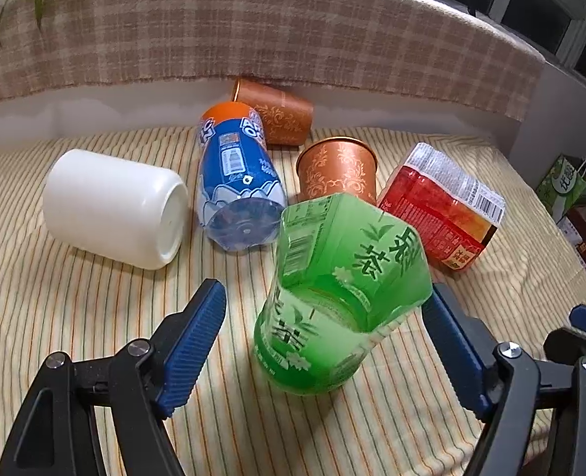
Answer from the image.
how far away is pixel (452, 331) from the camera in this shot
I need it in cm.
Looks like 8.3 centimeters.
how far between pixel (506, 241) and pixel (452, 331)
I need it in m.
About 0.290 meters, straight-line.
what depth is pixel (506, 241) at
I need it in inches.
Pixel (506, 241) sits about 11.7 inches away.
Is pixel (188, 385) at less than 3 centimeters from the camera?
No.
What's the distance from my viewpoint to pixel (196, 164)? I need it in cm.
Looks like 29.8 centimeters.
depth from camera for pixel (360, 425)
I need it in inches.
Somewhere near 6.8 inches.
